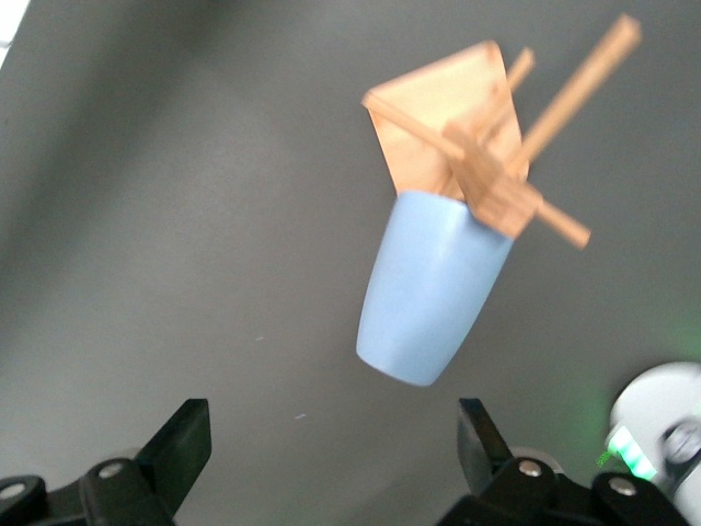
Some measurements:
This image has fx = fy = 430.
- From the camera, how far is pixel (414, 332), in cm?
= 24.8
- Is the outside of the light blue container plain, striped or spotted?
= Plain
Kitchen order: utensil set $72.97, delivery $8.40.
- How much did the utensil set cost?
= $72.97
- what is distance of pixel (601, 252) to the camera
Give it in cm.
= 54.8
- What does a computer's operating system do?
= It manages the computer's hardware and lets other programs run.
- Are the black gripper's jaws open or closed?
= Open
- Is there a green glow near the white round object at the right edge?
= Yes
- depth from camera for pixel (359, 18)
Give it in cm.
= 48.2
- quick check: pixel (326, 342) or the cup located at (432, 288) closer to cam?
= cup located at (432, 288)
